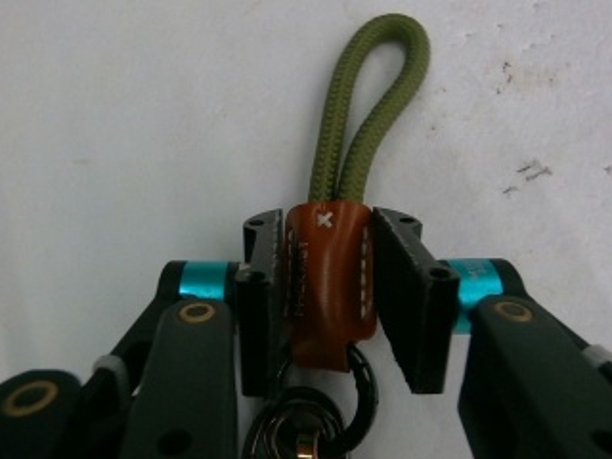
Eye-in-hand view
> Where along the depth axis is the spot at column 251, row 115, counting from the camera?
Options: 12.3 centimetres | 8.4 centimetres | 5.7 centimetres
12.3 centimetres
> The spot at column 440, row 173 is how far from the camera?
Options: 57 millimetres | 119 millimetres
119 millimetres
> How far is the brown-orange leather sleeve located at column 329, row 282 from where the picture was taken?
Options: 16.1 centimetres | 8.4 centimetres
8.4 centimetres
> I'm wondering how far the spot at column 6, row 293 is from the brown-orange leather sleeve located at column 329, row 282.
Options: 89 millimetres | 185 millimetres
89 millimetres
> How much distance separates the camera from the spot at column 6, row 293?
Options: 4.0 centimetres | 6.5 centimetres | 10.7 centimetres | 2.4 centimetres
10.7 centimetres
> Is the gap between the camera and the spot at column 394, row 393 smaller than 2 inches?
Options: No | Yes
No
